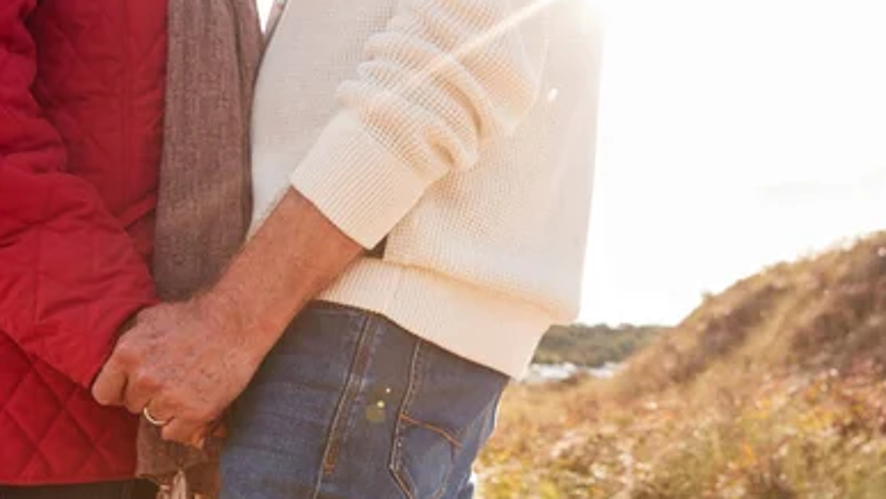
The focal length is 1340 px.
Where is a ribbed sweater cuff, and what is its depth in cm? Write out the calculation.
Position in the image: (358, 181)
Edges: (317, 143), (399, 220)
Size in the image = sqrt((399 - 317)^2 + (220 - 143)^2) = 112 px
True size: about 10.0 cm
Distance from the camera = focal length * true size / size in the image = 1340 * 10.0 / 112 = 119.6 cm
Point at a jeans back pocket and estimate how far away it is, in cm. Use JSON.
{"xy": [440, 422], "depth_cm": 122.1}
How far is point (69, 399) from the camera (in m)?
1.300
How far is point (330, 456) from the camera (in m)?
1.159
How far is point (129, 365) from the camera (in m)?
1.180
